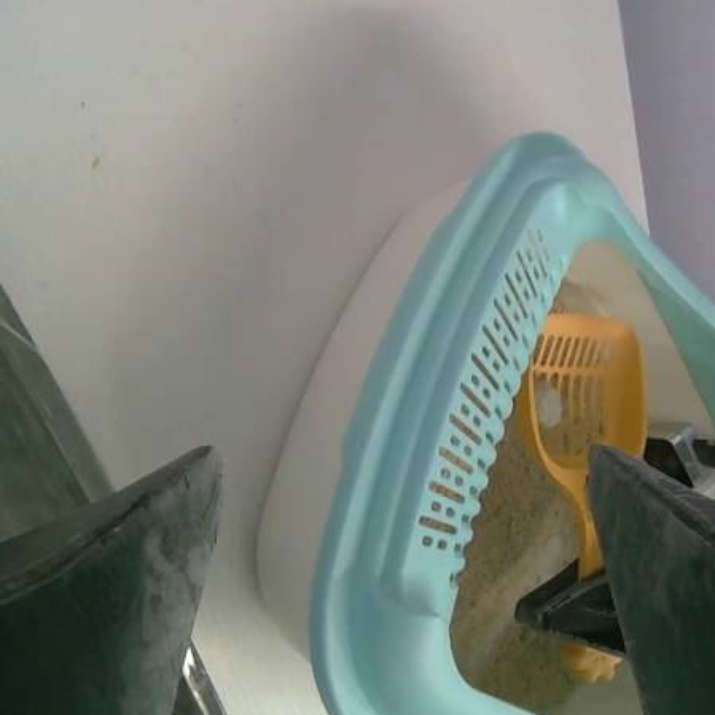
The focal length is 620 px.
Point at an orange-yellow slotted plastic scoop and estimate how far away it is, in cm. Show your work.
Location: (586, 359)
Edge pixels: (582, 314), (582, 577)
Size in pixels = 577 − 314 = 263 px
Real size ≈ 17.5 cm
Depth = focal length × real size / size in pixels = 620 × 17.5 / 263 = 41.3 cm
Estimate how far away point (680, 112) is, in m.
0.687
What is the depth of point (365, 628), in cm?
23.5
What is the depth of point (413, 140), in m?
0.386
